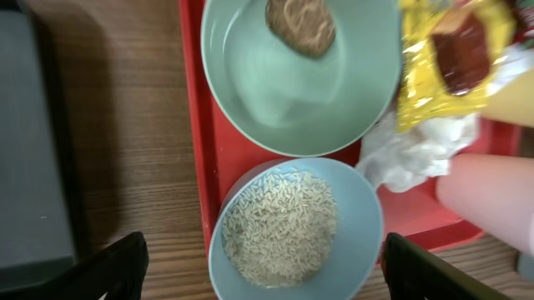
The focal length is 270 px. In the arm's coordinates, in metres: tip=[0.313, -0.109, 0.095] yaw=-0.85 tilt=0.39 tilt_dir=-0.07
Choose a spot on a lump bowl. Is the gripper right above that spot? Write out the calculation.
Lump bowl: pixel (284, 92)
Where the gripper would land: (224, 172)
Offset right in the image ≈ 0.043 m
Offset up in the image ≈ 0.057 m
Image right, in the arm's axes = (cos(yaw), sin(yaw)) = (cos(-0.85), sin(-0.85)) = (0.660, -0.751)
Image up, in the arm's axes = (-sin(yaw), cos(yaw)) = (0.751, 0.660)
Move = offset right × image right + offset up × image up = 0.043 × (0.660, -0.751) + 0.057 × (0.751, 0.660) = (0.071, 0.005) m
Target = tip + move = (0.313, -0.109) + (0.071, 0.005) = (0.384, -0.104) m
Length of the move = √(0.071² + 0.005²) = 0.071 m
Lined up (within 0.02 m)? 0.071 ≥ 0.02, so no
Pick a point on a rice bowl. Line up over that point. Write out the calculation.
Rice bowl: pixel (359, 225)
Where the gripper would land: (224, 172)
Offset right in the image ≈ 0.092 m
Offset up in the image ≈ -0.039 m
Image right, in the arm's axes = (cos(yaw), sin(yaw)) = (cos(-0.85), sin(-0.85)) = (0.660, -0.751)
Image up, in the arm's axes = (-sin(yaw), cos(yaw)) = (0.751, 0.660)
Move = offset right × image right + offset up × image up = 0.092 × (0.660, -0.751) + (-0.039) × (0.751, 0.660) = (0.031, -0.095) m
Target = tip + move = (0.313, -0.109) + (0.031, -0.095) = (0.344, -0.204) m
Length of the move = √(0.031² + (-0.095)²) = 0.100 m
Lined up to begin with (within 0.02 m)? 0.100 ≥ 0.02, so no
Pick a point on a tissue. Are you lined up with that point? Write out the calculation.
Tissue: pixel (408, 154)
Where the gripper would land: (224, 172)
Offset right in the image ≈ 0.116 m
Offset up in the image ≈ 0.017 m
Image right, in the arm's axes = (cos(yaw), sin(yaw)) = (cos(-0.85), sin(-0.85)) = (0.660, -0.751)
Image up, in the arm's axes = (-sin(yaw), cos(yaw)) = (0.751, 0.660)
Move = offset right × image right + offset up × image up = 0.116 × (0.660, -0.751) + 0.017 × (0.751, 0.660) = (0.089, -0.076) m
Target = tip + move = (0.313, -0.109) + (0.089, -0.076) = (0.402, -0.185) m
Length of the move = √(0.089² + (-0.076)²) = 0.117 m
Lined up (within 0.02 m)? 0.117 ≥ 0.02, so no
